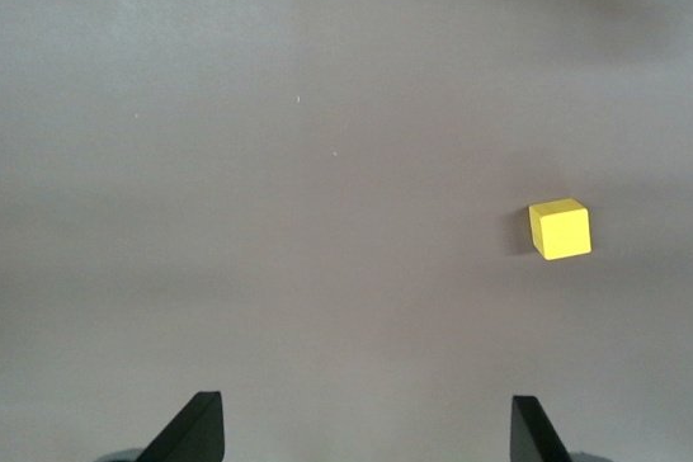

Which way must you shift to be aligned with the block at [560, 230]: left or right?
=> right
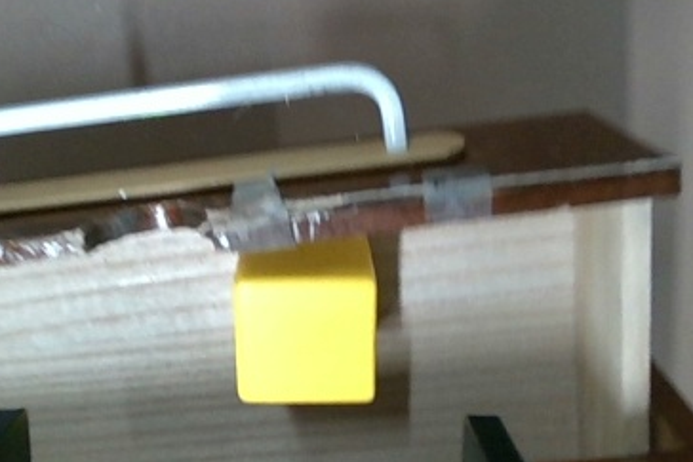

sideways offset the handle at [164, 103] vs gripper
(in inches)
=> left: 1.4
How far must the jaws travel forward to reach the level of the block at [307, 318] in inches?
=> 3.7
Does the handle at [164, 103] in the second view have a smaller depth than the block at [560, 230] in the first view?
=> Yes.
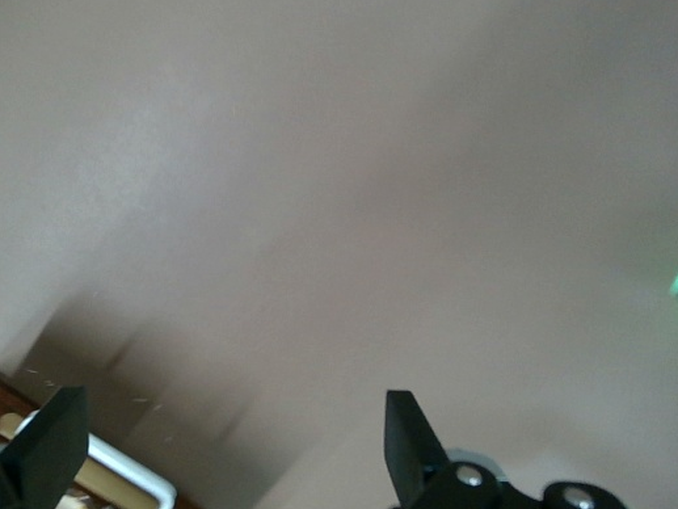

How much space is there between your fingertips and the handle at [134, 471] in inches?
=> 15.5
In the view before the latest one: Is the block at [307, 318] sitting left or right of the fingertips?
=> right
